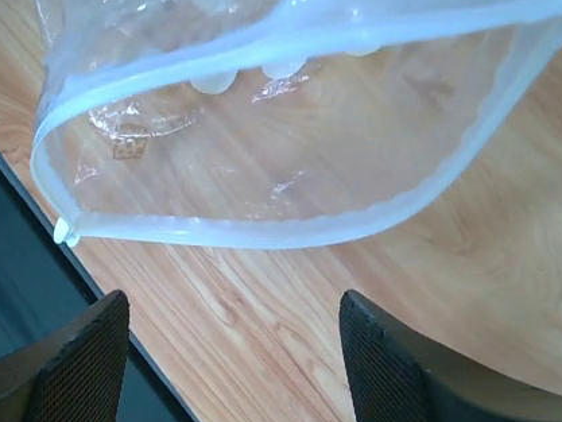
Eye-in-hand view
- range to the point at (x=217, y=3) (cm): 25
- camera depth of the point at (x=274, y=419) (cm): 26
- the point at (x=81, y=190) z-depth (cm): 30
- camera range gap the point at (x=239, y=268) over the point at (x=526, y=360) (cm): 5
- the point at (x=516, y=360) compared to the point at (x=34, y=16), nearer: point at (x=516, y=360)
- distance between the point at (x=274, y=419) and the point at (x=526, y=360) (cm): 12
